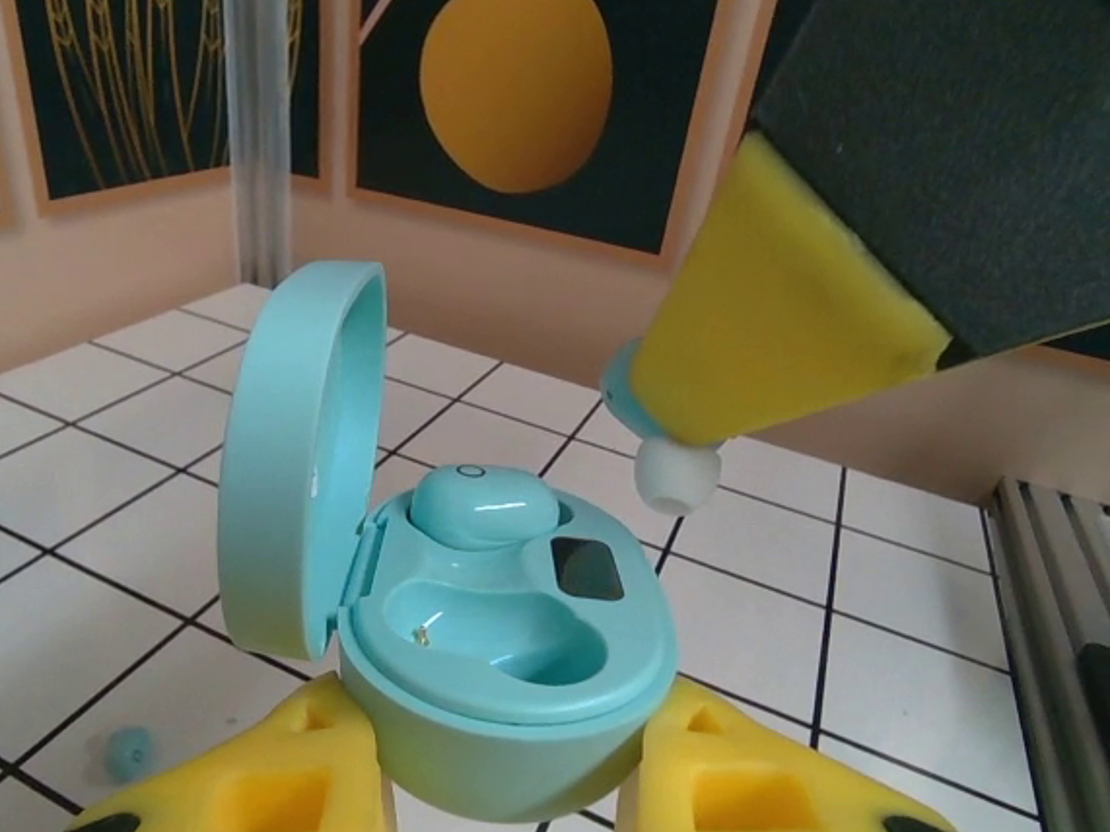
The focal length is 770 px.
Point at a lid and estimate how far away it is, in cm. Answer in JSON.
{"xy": [300, 450], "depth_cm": 6.5}
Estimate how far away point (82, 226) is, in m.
0.624
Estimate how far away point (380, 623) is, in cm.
8.4
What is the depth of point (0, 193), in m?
0.554
